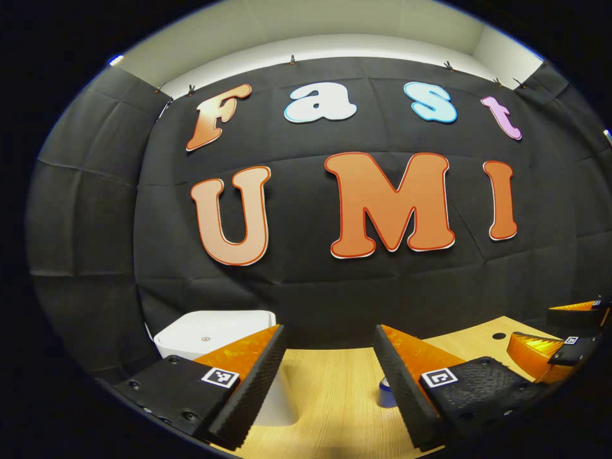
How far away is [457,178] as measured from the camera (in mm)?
489

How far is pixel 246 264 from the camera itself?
645 mm

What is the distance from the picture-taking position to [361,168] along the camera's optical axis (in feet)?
1.80

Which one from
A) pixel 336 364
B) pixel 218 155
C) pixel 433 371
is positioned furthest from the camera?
pixel 218 155

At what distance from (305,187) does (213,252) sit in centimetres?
41.3

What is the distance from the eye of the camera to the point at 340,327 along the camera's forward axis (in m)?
0.60

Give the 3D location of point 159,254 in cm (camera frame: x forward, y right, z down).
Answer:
(67.3, -60.2, 11.1)

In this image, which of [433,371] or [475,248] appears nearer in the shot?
[433,371]

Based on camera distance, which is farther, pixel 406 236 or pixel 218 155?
pixel 218 155

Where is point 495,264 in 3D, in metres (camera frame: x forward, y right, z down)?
(0.465, 0.642, 0.135)

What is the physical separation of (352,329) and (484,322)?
1.842ft

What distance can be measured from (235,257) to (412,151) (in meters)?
0.69

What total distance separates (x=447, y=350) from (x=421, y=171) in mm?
683

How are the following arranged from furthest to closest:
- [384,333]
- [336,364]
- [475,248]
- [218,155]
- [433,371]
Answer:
1. [218,155]
2. [336,364]
3. [475,248]
4. [384,333]
5. [433,371]

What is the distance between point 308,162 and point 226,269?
49.3 cm

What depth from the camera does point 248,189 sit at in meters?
0.62

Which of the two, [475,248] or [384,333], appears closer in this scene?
[384,333]

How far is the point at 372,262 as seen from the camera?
55.5 cm

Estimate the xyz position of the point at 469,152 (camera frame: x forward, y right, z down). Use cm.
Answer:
(48.0, 54.5, -30.8)

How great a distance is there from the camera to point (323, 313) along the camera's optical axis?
0.60 metres

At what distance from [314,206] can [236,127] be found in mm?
497

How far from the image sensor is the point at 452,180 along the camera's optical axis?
0.49m

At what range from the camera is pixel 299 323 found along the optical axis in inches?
24.41
